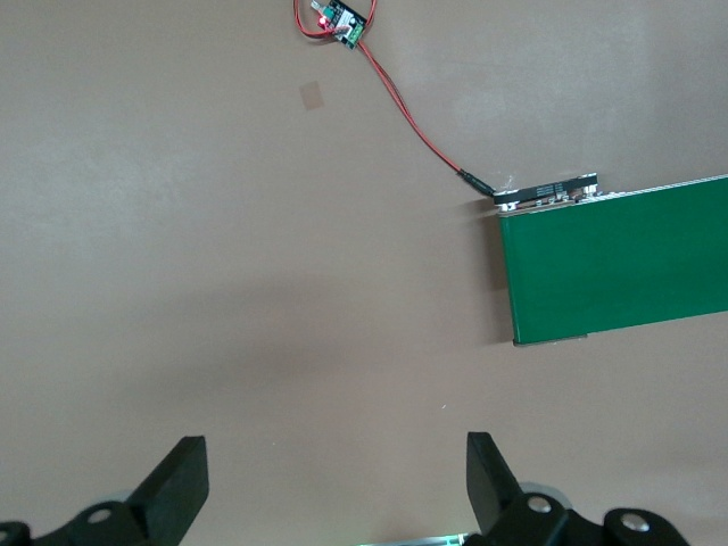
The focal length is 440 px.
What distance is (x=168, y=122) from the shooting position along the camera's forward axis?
1.781ft

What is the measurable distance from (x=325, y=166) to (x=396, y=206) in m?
0.100

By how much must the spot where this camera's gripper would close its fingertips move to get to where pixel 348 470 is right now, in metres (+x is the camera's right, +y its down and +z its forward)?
(-0.017, 0.216, 0.471)

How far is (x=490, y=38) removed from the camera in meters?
0.503

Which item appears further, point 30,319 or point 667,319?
point 30,319

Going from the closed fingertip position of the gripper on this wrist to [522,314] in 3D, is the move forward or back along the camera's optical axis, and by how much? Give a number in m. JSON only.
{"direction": "forward", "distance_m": 0.337}

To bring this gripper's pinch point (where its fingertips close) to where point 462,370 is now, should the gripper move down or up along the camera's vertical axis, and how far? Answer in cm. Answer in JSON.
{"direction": "down", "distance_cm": 6.2}

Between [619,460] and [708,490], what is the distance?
0.427ft

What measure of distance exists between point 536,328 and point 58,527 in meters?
0.773

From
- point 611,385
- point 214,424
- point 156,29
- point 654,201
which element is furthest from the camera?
point 214,424

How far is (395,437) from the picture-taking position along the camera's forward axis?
2.031ft

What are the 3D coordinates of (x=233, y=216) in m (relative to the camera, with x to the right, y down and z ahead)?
(-0.171, -0.079, 0.564)

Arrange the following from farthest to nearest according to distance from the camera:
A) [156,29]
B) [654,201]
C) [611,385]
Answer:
[611,385] → [156,29] → [654,201]

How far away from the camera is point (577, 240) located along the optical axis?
1.572 ft

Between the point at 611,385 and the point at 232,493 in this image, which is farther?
the point at 232,493

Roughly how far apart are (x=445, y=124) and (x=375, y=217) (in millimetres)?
139

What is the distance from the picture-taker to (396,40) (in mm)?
509

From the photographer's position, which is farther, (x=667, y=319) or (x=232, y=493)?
(x=232, y=493)

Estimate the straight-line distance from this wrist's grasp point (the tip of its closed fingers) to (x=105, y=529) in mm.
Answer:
82

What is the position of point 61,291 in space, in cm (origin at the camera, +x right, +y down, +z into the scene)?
(-41.8, 1.9, 59.8)

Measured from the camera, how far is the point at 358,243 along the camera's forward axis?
563 millimetres

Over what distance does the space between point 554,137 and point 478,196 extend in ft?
0.365

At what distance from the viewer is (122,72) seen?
53.2 centimetres

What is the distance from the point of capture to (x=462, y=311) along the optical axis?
1.885 ft

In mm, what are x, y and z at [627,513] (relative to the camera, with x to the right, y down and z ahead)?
(60, 54, 101)

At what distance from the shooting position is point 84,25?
0.523 metres

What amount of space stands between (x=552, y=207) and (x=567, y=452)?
0.354 metres
